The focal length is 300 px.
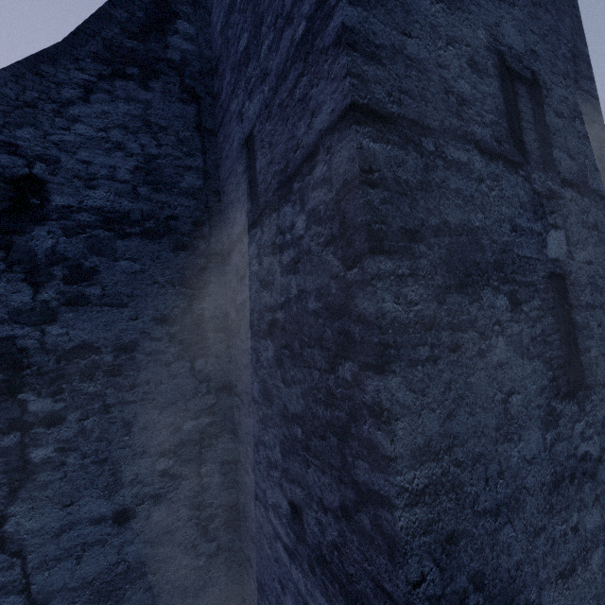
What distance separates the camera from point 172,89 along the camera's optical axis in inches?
143

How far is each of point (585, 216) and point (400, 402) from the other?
2595mm

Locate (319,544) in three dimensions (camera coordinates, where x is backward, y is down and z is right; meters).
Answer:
(-1.81, 1.45, 0.10)

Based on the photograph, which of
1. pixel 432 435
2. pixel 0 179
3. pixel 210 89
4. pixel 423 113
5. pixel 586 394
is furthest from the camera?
pixel 210 89

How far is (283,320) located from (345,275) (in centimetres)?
81

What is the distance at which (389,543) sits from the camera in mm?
1285

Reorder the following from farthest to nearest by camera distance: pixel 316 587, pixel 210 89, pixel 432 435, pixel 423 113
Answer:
pixel 210 89 → pixel 316 587 → pixel 423 113 → pixel 432 435

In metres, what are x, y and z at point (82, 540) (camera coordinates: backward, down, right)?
(-2.69, 2.11, -1.95)

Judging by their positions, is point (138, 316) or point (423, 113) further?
point (138, 316)

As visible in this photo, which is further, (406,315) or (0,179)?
(0,179)

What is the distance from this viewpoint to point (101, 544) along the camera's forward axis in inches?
108

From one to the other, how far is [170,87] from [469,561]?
16.3ft

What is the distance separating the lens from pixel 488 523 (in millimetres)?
1482

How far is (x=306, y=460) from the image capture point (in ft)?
6.31

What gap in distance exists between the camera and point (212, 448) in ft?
10.7

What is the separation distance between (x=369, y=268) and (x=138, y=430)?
289cm

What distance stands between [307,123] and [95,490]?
3.53 metres

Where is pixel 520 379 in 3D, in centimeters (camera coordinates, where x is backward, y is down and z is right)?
(-178, 45, 128)

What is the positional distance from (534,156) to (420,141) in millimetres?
1282

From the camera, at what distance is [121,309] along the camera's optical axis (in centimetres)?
307

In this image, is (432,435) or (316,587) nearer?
(432,435)

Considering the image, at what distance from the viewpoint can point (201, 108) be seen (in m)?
3.78

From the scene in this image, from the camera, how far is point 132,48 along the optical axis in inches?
137
